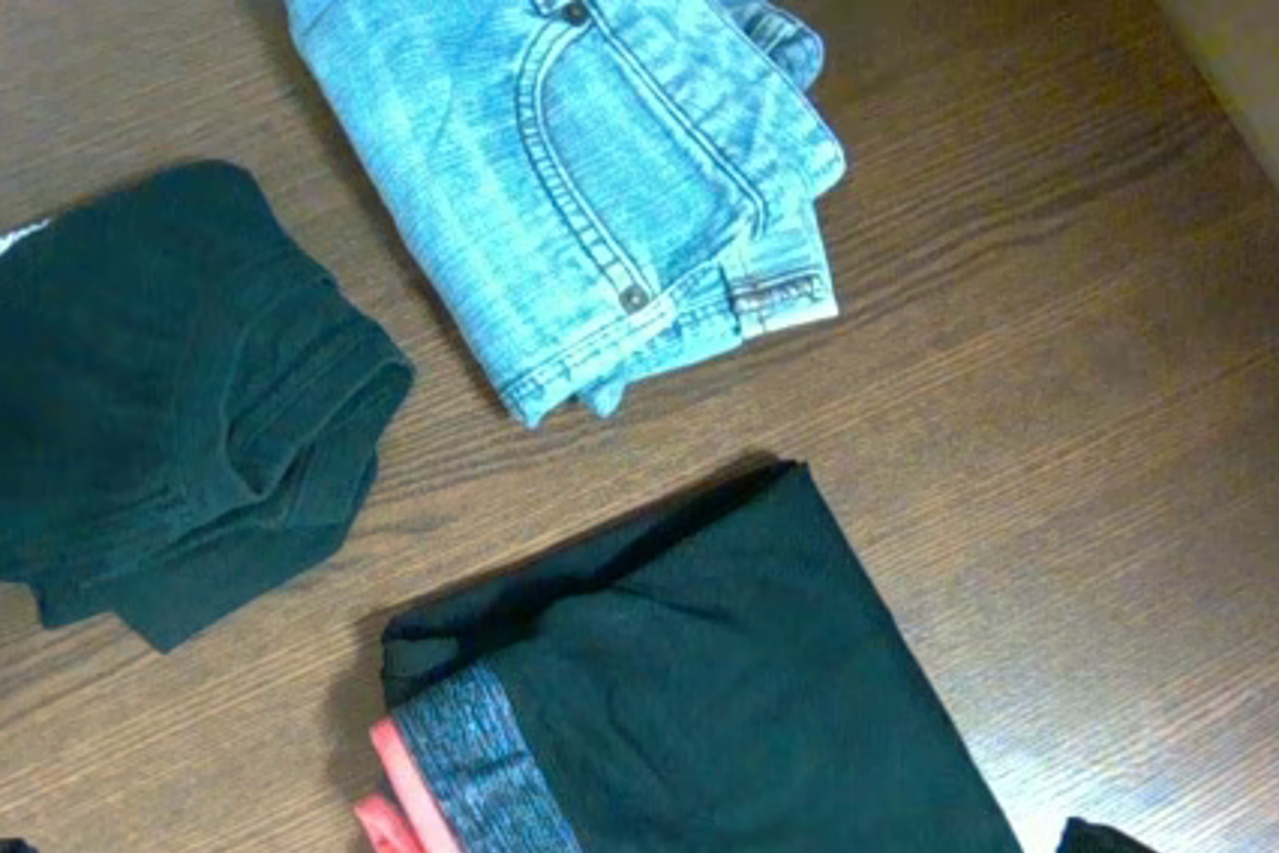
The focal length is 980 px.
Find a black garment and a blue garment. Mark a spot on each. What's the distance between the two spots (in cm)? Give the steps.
Black garment: pixel (145, 379), depth ≈ 33.6 cm
Blue garment: pixel (598, 148), depth ≈ 35.0 cm
Offset in the image plane ≈ 18.0 cm
Depth offset = 35.0 - 33.6 = 1.4 cm
Total distance = sqrt(offset in the image plane^2 + depth offset^2) = sqrt(18.0^2 + 1.4^2) = 18.1 cm
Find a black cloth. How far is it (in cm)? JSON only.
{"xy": [746, 746], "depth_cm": 33.5}
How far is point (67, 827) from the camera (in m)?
0.34
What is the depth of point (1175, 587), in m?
0.37
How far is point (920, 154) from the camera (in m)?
0.40
